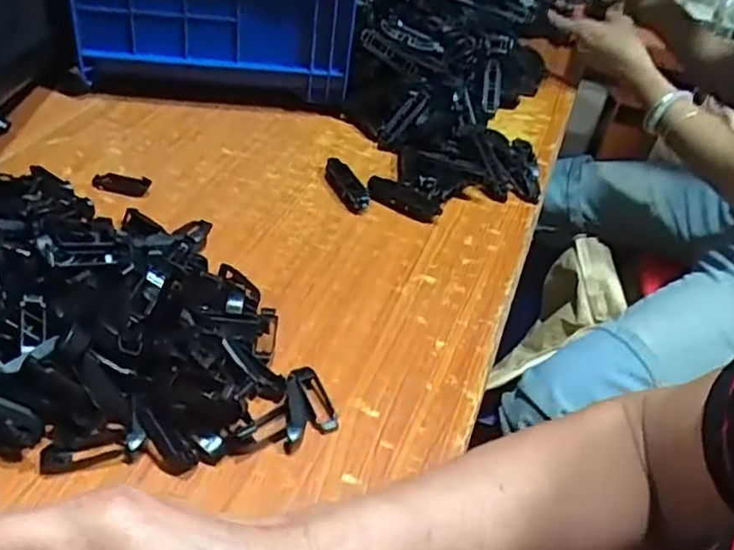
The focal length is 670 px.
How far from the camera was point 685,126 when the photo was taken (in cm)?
79.0

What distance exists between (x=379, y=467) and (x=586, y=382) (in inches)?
14.94

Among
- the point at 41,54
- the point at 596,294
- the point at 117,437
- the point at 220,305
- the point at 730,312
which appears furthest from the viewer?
the point at 596,294

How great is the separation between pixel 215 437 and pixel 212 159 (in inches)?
13.70

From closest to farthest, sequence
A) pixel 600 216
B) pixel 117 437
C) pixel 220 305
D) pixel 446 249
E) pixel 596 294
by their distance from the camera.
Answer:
1. pixel 117 437
2. pixel 220 305
3. pixel 446 249
4. pixel 596 294
5. pixel 600 216

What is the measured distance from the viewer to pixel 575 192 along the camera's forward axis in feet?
3.233

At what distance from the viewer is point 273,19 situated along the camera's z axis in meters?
0.719

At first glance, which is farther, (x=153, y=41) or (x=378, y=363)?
(x=153, y=41)

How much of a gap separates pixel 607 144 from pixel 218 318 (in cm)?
96.1

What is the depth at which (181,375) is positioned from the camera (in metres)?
0.417

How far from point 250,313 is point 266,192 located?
0.181 meters

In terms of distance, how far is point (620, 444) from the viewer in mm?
333

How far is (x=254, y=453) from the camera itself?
1.402 feet

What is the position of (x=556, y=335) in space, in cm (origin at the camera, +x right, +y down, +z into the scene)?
(26.3, 8.4, 95.1)

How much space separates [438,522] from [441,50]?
0.596 m

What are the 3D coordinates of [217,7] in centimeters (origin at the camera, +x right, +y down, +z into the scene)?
(-15.6, -27.9, 68.7)

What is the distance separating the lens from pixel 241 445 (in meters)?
0.425

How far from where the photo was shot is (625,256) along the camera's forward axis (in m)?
0.985

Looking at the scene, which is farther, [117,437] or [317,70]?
[317,70]

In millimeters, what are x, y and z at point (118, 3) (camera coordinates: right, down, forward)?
(-255, -279, 673)

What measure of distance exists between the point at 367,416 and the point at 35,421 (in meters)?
0.214

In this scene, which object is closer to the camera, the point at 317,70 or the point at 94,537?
the point at 94,537

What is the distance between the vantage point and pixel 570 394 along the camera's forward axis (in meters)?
0.730
